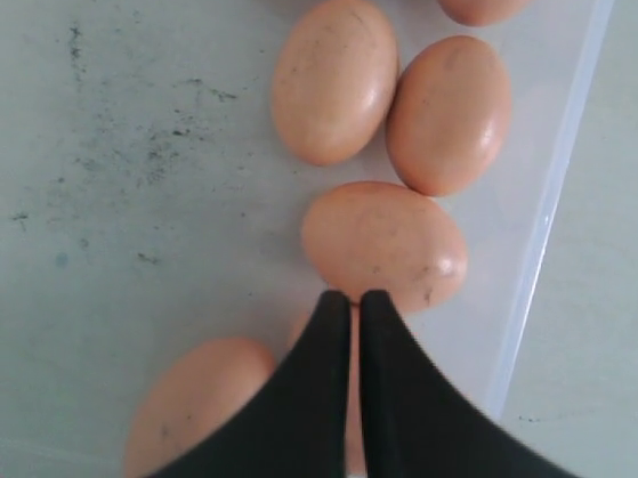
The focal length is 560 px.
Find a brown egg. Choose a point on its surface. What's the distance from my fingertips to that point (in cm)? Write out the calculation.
Where the fingertips would meet: at (360, 329), depth ~ 12.0 cm
Brown egg: at (447, 124), depth ~ 18.5 cm
Forward = object depth - fingertip depth = 18.5 - 12.0 = 6.5 cm
Right of the fingertips ~ 2.8 cm
Down from the fingertips ~ -5.0 cm
Distance = sqrt(forward**2 + right**2 + down**2) = sqrt(6.5**2 + 2.8**2 + (-5.0)**2) = 8.7 cm
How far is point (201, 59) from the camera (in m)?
0.206
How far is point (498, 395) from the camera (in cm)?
22.8
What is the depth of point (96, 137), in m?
0.198
